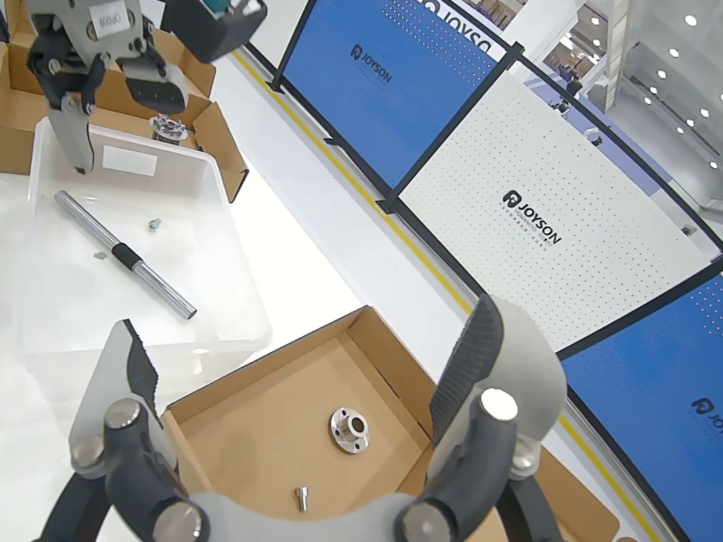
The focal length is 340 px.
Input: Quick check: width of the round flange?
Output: about 4.6cm
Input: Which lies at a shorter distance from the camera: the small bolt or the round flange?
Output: the small bolt
